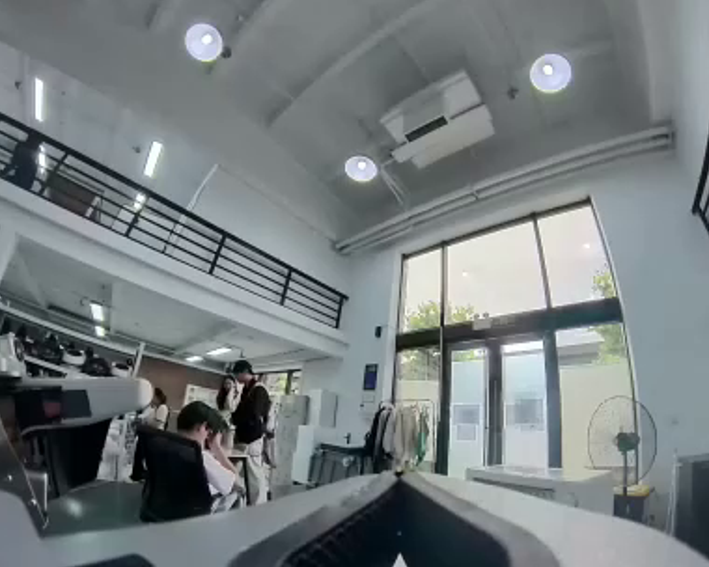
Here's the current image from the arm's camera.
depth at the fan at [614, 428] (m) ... 1.74
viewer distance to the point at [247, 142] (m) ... 5.22
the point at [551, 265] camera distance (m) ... 3.47
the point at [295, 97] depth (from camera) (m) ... 4.69
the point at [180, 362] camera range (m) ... 7.06
